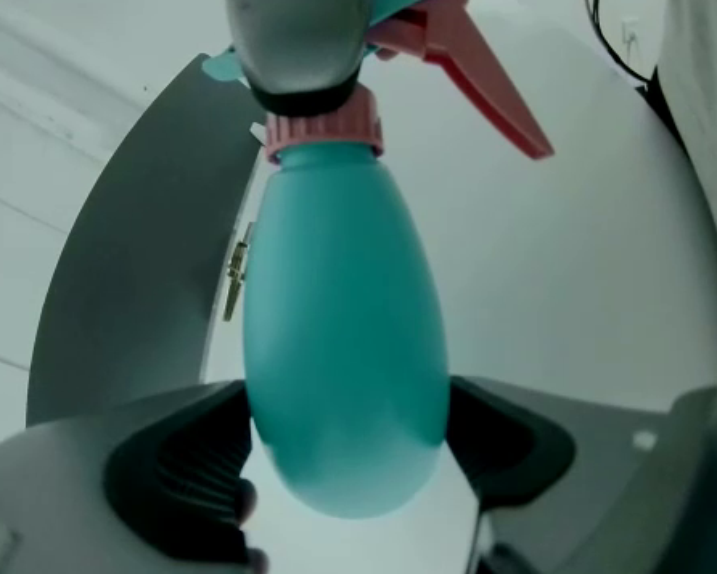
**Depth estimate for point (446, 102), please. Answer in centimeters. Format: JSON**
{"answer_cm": 25}

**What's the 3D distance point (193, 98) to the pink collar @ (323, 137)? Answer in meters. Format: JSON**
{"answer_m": 0.52}

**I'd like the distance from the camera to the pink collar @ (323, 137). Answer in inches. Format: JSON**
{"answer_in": 2}

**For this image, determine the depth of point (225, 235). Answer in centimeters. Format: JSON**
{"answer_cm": 41}

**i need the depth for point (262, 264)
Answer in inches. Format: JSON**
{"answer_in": 2}

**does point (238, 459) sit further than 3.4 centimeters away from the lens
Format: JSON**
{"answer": true}

